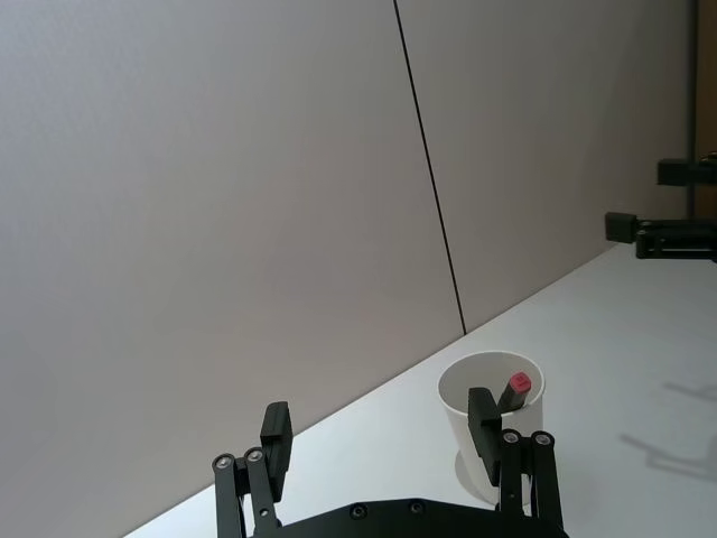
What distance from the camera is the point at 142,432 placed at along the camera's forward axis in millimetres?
430

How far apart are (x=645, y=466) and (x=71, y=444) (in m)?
0.51

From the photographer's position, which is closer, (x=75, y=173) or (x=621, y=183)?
(x=75, y=173)

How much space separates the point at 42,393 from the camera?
0.38m

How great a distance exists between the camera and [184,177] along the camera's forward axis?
1.319 ft

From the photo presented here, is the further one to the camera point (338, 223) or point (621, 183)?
point (621, 183)

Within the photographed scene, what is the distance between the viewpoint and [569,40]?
0.59 m

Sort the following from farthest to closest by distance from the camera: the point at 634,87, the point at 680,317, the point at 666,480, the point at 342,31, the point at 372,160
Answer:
the point at 634,87 > the point at 680,317 > the point at 372,160 > the point at 342,31 > the point at 666,480

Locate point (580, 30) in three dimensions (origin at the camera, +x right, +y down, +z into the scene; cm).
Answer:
(29.9, -31.5, 59.3)

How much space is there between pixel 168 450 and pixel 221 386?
8.1cm

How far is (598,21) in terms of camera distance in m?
0.60

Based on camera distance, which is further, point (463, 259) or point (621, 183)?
point (621, 183)

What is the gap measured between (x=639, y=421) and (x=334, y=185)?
0.38 meters

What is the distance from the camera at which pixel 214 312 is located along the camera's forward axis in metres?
0.44

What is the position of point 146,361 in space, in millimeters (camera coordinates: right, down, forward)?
(-204, 94, 418)

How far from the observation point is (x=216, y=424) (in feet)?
1.52

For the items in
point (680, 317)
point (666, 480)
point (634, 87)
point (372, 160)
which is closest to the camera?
point (666, 480)

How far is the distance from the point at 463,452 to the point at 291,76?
0.38 metres

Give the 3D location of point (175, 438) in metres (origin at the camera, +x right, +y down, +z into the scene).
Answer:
(-0.188, 0.179, 0.446)

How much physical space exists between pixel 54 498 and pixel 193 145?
0.35 meters

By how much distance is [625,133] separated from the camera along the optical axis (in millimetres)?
682

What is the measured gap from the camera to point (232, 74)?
0.40 metres

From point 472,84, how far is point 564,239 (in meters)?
0.28
